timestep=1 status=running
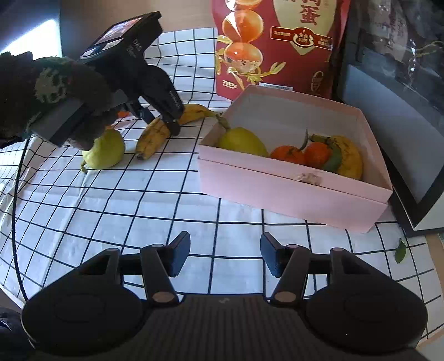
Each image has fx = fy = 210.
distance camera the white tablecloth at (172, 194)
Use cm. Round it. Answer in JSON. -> {"answer_cm": 24}
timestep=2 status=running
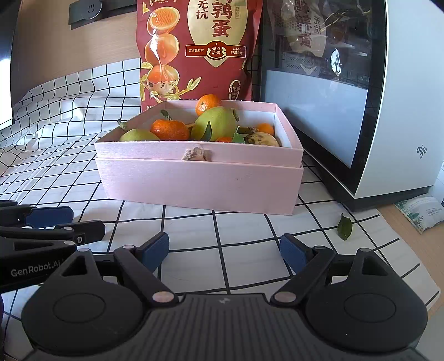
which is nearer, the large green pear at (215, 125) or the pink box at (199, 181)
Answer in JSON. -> {"answer": "pink box"}
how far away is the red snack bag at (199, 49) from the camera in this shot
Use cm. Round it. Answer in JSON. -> {"answer_cm": 33}
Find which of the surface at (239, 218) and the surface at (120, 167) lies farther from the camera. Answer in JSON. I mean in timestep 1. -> {"answer": "surface at (120, 167)"}
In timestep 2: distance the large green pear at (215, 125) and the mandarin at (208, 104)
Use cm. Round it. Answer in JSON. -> {"answer_cm": 6}
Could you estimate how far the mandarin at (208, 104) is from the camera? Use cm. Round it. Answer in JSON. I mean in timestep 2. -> {"answer_cm": 29}
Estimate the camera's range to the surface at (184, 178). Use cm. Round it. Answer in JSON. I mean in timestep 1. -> {"answer_cm": 25}
